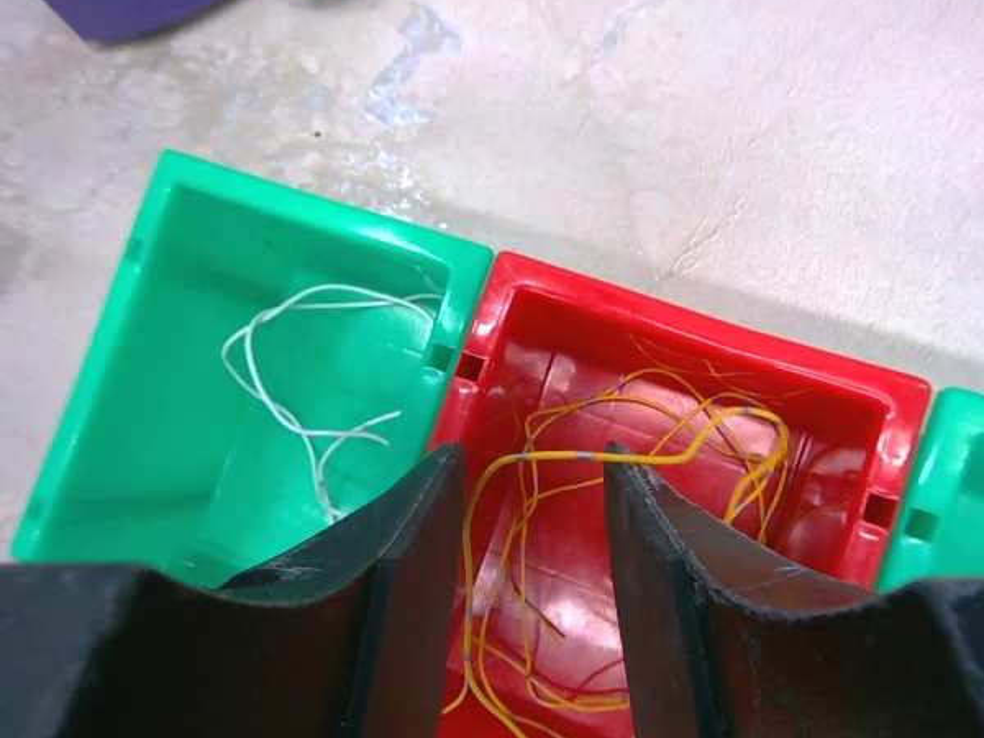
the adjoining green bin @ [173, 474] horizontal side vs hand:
left
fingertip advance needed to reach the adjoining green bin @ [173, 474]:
5 cm
